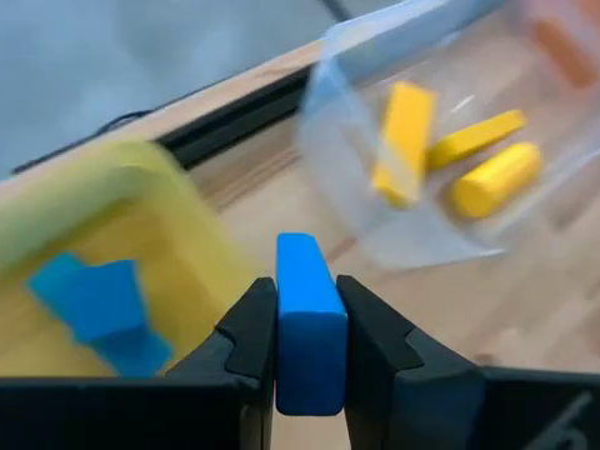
Operator: ok so the spot at pixel [126, 63] and the blue bar block at [309, 314], which one is further away from the camera in this shot
Robot: the spot at pixel [126, 63]
Operator: ok so the spot at pixel [110, 400] and the spot at pixel [424, 310], which one is further away from the camera in this shot
Robot: the spot at pixel [424, 310]
Operator: ok so the spot at pixel [26, 121] and the spot at pixel [358, 95], which one is further away from the camera in this shot
Robot: the spot at pixel [26, 121]
